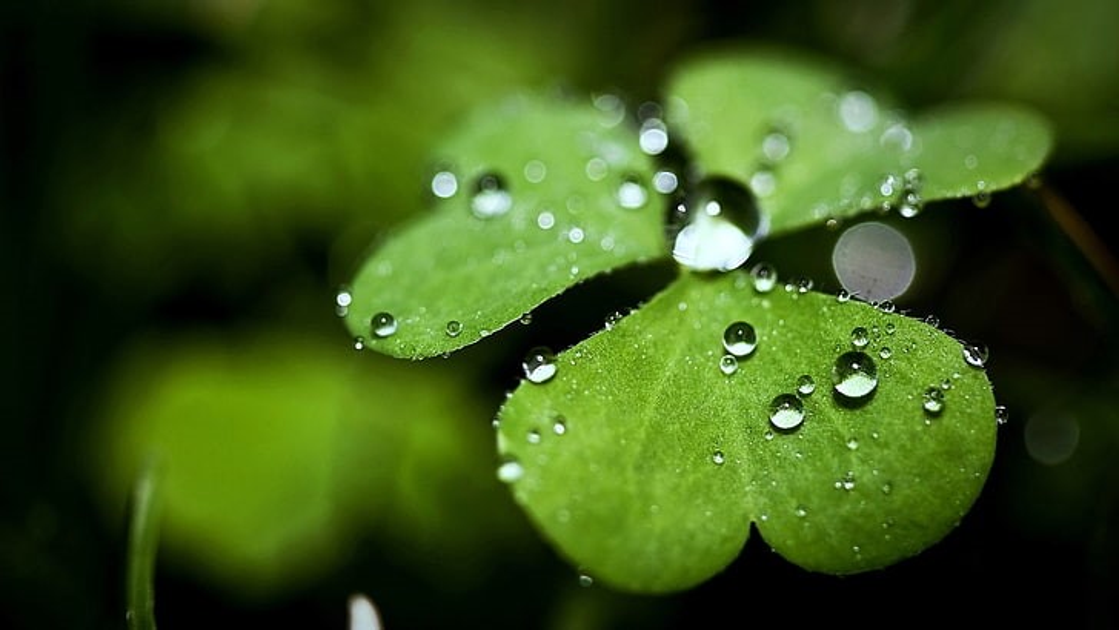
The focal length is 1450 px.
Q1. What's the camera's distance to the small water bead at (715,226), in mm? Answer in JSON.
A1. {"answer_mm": 46}

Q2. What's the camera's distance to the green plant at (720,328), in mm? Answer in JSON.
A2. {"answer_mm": 42}

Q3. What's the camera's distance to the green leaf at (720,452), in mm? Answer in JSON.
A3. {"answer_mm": 39}

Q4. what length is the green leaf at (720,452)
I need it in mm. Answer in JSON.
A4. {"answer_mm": 13}

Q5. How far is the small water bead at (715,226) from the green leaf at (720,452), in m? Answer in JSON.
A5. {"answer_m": 0.010}

